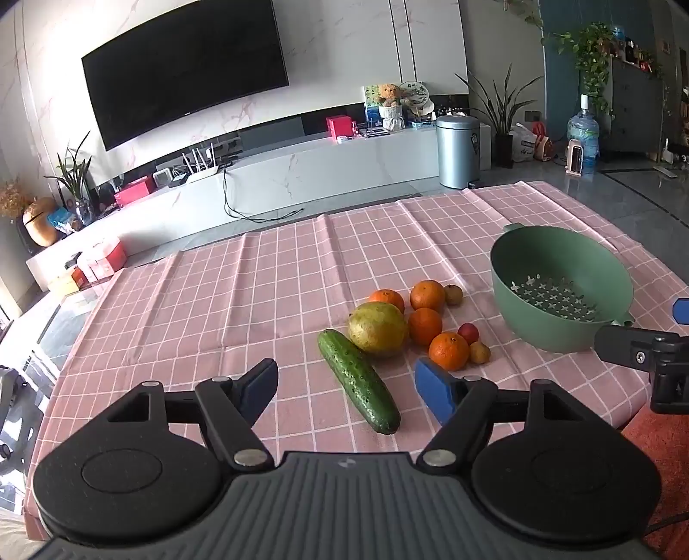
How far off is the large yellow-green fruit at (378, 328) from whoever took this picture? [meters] 0.337 meters or so.
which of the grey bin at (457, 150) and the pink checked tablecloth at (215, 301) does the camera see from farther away The farther one is the grey bin.
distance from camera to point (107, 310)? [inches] The depth is 21.3 inches.
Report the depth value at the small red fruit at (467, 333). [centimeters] 34.5 centimeters, roughly.
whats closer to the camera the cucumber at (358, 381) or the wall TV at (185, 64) The cucumber is closer.
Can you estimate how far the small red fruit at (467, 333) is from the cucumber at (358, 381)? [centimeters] Around 13.7 centimeters.
